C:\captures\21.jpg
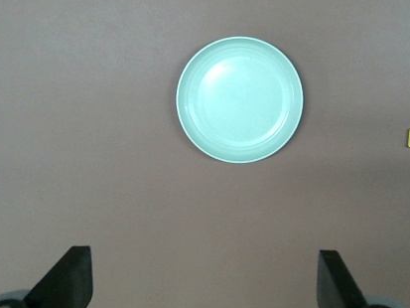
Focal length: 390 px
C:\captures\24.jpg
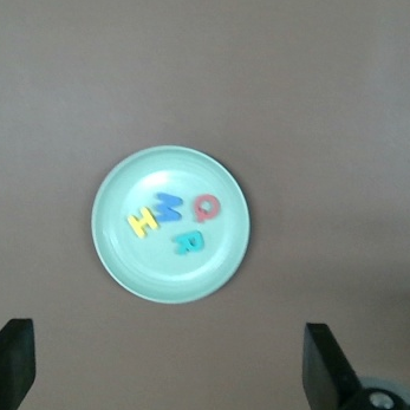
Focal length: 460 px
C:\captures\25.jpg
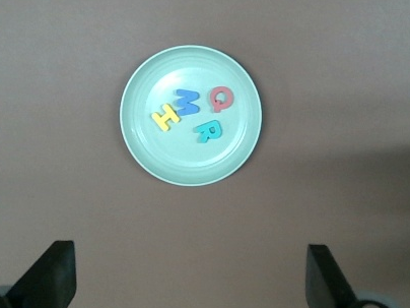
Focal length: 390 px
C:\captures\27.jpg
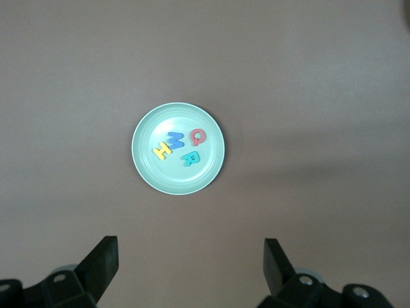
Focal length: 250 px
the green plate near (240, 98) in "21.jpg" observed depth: 24.6 in
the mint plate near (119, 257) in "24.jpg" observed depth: 23.6 in
